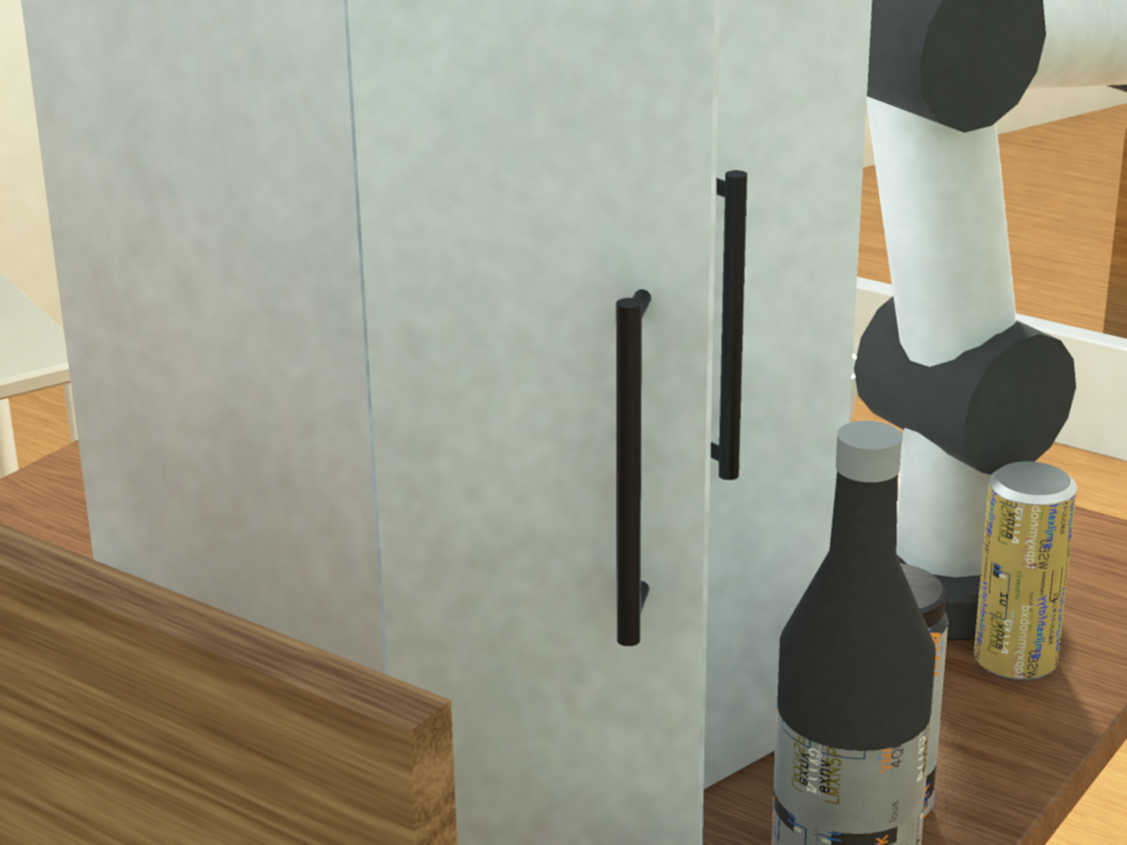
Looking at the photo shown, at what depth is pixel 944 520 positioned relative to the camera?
135.1cm

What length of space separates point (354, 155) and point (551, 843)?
364mm

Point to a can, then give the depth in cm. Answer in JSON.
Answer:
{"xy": [1025, 570], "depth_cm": 127.9}

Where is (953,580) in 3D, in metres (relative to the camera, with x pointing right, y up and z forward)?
(0.256, -0.104, 1.363)

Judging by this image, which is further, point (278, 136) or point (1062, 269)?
point (1062, 269)

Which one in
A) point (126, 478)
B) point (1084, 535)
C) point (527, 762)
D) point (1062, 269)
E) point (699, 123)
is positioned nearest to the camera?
point (699, 123)

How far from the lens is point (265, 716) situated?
2.090ft

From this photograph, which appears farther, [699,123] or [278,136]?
[278,136]

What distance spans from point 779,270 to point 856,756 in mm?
265

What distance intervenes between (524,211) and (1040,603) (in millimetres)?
543

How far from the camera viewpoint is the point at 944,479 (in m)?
1.338

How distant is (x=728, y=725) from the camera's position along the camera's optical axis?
1210mm

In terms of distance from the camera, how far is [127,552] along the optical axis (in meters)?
1.232

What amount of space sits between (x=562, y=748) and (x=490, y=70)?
1.119ft

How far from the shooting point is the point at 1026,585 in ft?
4.209

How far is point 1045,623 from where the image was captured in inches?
51.08

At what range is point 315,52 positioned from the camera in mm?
911

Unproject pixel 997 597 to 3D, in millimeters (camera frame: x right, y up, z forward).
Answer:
(272, -109, 1296)
